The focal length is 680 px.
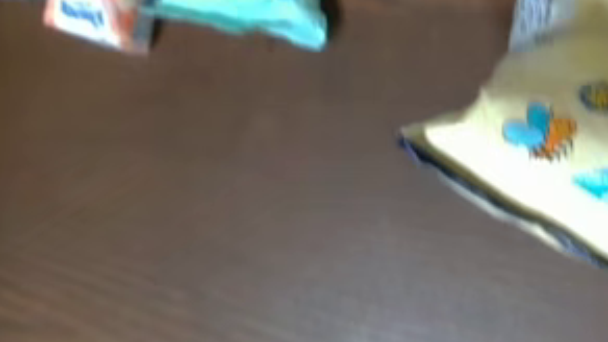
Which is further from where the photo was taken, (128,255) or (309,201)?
(128,255)

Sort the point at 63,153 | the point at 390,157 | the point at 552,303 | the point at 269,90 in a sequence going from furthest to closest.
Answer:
the point at 63,153 > the point at 269,90 > the point at 390,157 > the point at 552,303

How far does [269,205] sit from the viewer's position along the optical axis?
310mm

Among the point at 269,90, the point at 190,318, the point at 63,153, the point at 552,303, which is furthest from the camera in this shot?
the point at 63,153

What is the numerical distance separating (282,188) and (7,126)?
175 mm

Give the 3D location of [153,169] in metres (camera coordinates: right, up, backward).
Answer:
(-0.075, 0.001, -0.335)

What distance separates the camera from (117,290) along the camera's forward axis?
0.347 meters

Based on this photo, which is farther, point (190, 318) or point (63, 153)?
point (63, 153)

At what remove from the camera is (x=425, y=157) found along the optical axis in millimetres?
197

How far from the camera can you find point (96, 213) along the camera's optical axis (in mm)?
351

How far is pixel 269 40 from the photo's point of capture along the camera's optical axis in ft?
1.005

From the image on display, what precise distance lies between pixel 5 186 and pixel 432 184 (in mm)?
242

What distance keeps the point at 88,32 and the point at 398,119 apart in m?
0.152

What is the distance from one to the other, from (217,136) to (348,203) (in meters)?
0.072

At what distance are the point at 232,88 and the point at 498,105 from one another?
15.5 cm

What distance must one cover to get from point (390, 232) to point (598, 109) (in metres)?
0.119

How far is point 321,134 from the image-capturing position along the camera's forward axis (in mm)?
298

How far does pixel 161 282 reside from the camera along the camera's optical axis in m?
0.336

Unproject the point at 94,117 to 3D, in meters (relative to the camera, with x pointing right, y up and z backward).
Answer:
(-0.110, 0.028, -0.350)

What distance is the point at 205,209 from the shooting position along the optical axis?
12.77 inches

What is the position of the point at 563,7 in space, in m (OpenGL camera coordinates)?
(0.088, 0.056, -0.230)

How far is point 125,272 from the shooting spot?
345 millimetres

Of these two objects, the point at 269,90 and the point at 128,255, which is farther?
the point at 128,255
